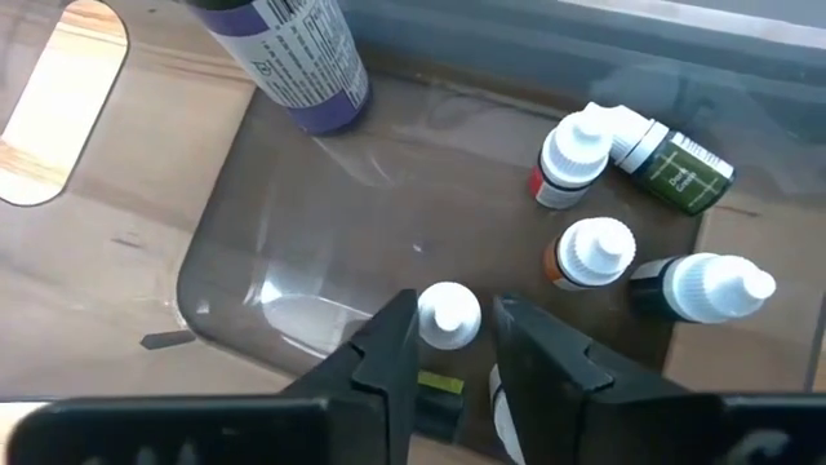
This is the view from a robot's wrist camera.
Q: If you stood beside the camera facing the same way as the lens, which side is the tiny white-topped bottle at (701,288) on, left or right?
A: right
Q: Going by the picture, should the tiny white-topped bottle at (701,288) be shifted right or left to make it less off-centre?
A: left
